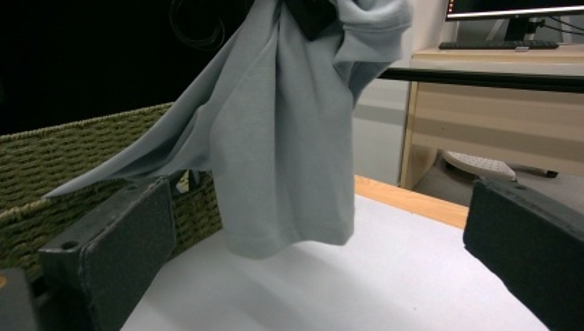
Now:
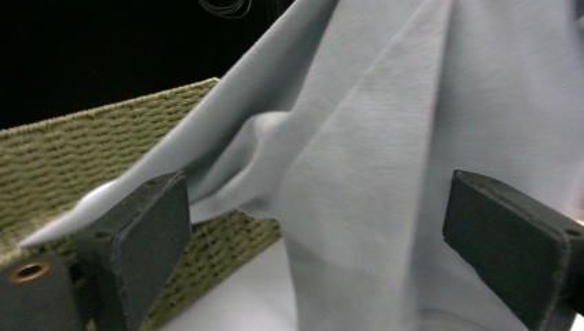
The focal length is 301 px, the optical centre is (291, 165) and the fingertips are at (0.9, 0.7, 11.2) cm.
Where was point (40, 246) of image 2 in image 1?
[58, 198]
